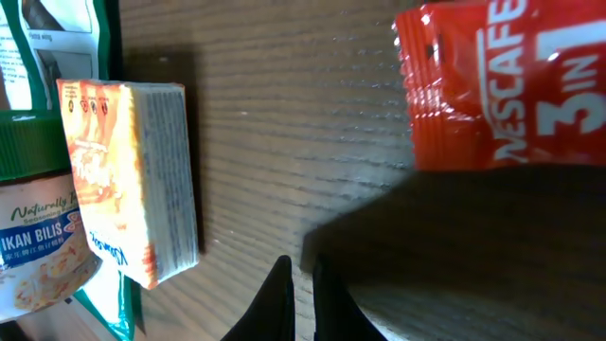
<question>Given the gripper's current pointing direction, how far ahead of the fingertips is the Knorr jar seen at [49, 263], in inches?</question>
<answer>1.2 inches</answer>
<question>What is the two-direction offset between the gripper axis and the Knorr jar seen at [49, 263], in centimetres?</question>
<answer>left by 10.9 centimetres / down by 2.1 centimetres</answer>
